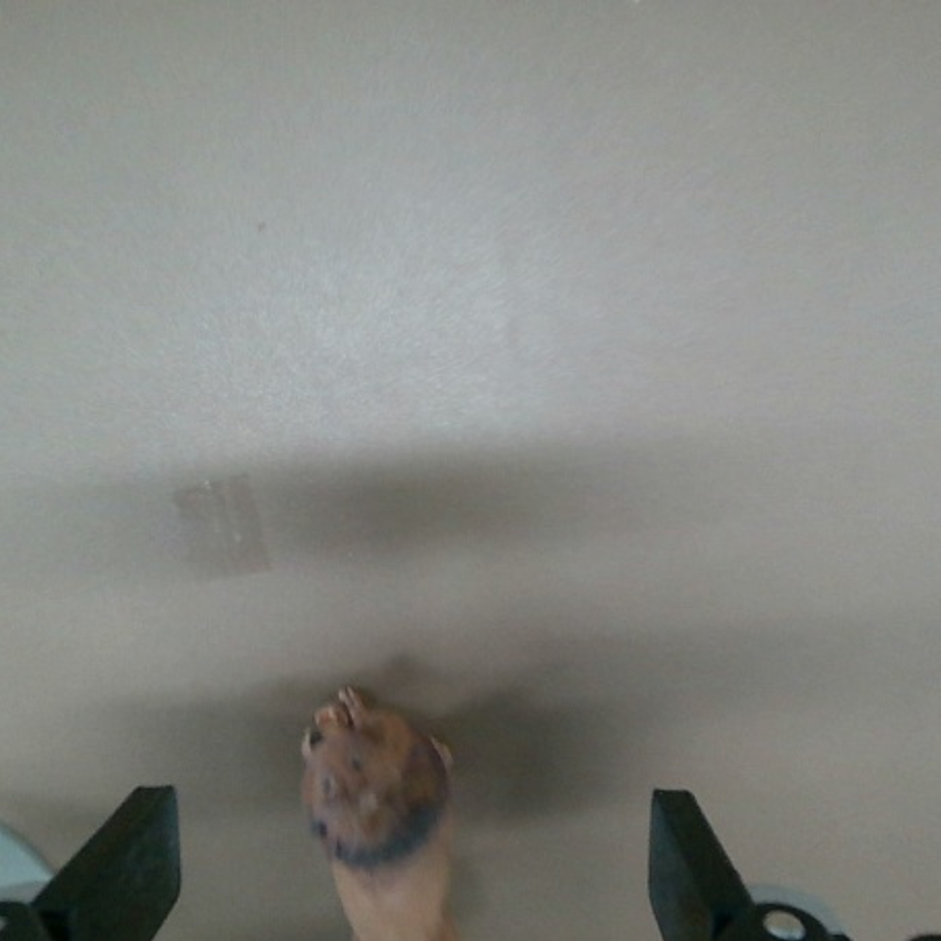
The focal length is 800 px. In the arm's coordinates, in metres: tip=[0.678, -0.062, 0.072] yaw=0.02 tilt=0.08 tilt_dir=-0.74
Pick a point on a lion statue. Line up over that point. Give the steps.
Lion statue: pixel (383, 817)
Going straight down, the gripper lands at: (418, 673)
Error right in the picture ≈ -0.008 m
Error up in the picture ≈ -0.023 m
Picture right, in the arm's axes = (cos(yaw), sin(yaw)) = (cos(0.02), sin(0.02)) = (1.000, 0.020)
Picture up, in the arm's axes = (-sin(yaw), cos(yaw)) = (-0.020, 1.000)
Move = error right × picture right + error up × picture up = -0.008 × (1.000, 0.020) + (-0.023) × (-0.020, 1.000) = (-0.008, -0.023) m
New position = tip + move = (0.678, -0.062) + (-0.008, -0.023) = (0.670, -0.085) m
Distance to move = √((-0.008)² + (-0.023)²) = 0.024 m
Lined up before moving (within 0.02 m)? 0.024 ≥ 0.02, so no
